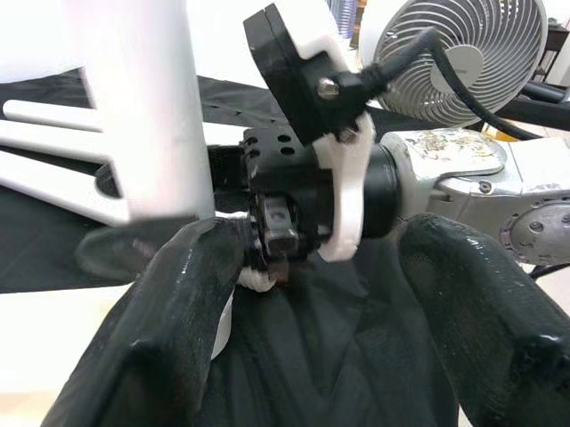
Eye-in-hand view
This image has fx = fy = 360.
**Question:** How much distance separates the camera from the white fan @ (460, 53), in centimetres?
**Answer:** 49.1 cm

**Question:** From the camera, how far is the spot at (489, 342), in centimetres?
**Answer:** 6.2 cm

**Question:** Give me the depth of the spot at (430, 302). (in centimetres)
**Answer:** 8.3 cm

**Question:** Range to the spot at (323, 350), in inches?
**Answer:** 7.7 in

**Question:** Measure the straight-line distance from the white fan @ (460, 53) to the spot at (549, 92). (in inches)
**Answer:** 17.0 in

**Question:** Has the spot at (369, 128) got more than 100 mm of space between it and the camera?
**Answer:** yes

